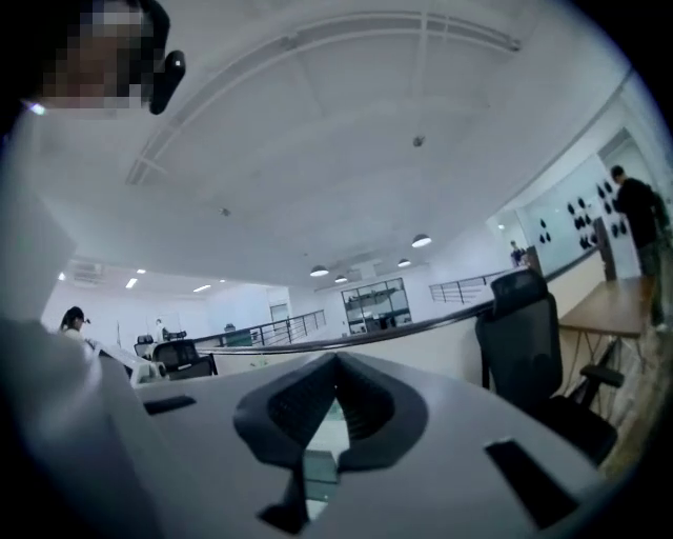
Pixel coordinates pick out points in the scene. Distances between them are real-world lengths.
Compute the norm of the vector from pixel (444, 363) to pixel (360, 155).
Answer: 305.9 cm
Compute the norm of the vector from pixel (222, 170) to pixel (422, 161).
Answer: 365.7 cm
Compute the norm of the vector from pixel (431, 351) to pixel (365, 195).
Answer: 342.0 cm
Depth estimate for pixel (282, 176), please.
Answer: 249.5 cm
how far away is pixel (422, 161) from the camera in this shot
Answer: 257.3 cm
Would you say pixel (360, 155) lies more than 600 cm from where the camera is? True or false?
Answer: False
